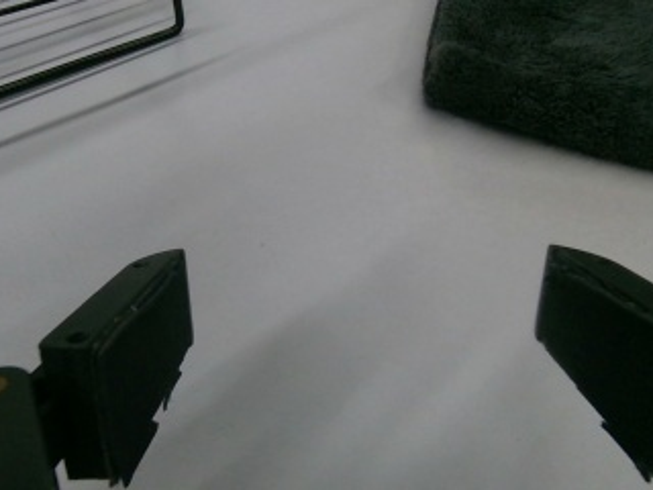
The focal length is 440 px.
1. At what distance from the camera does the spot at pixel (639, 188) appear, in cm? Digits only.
19.2
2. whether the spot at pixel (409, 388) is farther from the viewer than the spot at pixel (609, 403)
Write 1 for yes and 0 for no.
1
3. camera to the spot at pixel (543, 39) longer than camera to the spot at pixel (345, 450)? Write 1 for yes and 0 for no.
1
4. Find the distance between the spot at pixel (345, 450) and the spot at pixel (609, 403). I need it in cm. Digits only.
7.2
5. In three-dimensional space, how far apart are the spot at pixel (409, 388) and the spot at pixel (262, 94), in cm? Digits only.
14.0
